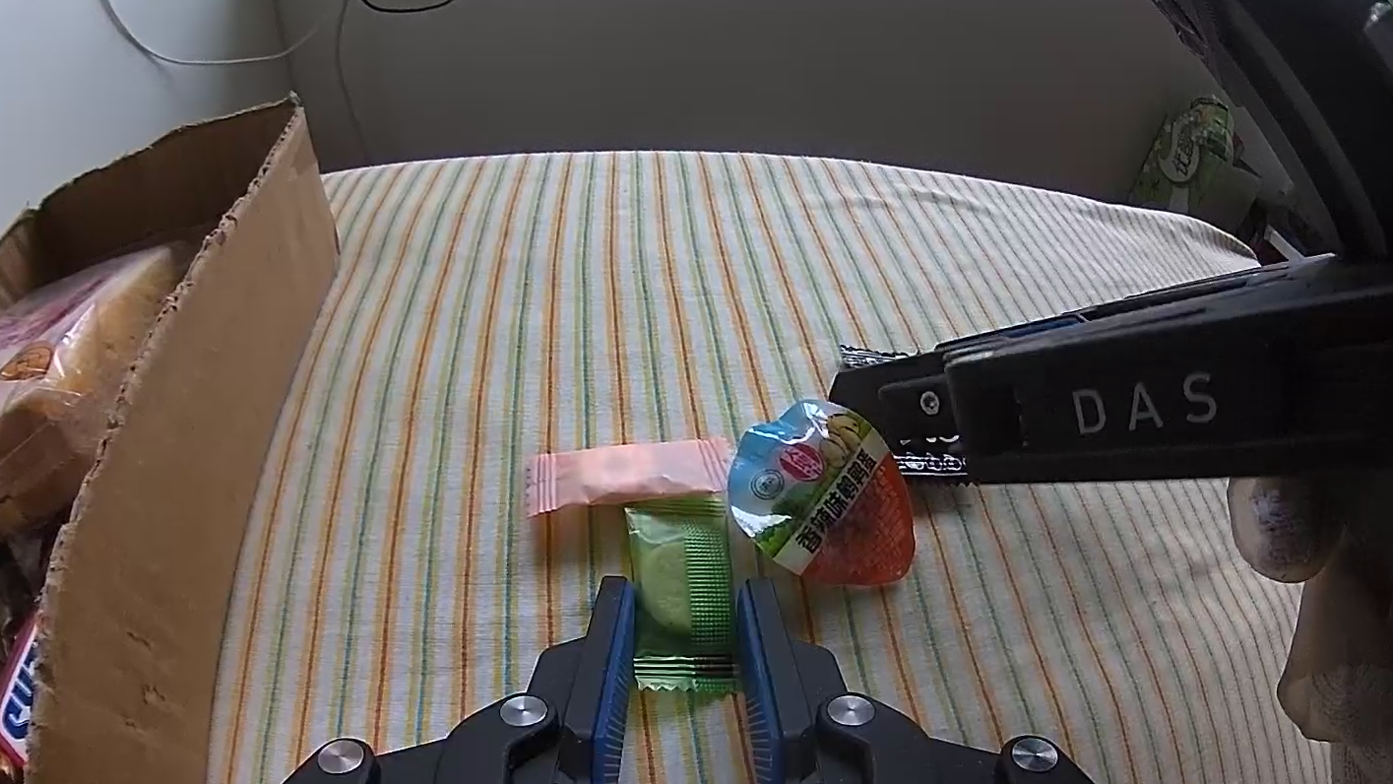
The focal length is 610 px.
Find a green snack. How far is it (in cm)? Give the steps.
Location: (678, 534)
Edge pixels: (675, 498), (686, 689)
Apparent span = √((686 − 675)² + (689 − 498)²) = 191 px
Actual span ≈ 4.1 cm
Distance from the camera = focal length × actual span / apparent span = 610 × 4.1 / 191 = 13.1 cm
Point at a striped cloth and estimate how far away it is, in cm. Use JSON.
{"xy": [514, 307], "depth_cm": 17.8}
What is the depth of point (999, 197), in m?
0.26
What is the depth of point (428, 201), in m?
0.21
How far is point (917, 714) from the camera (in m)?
0.12
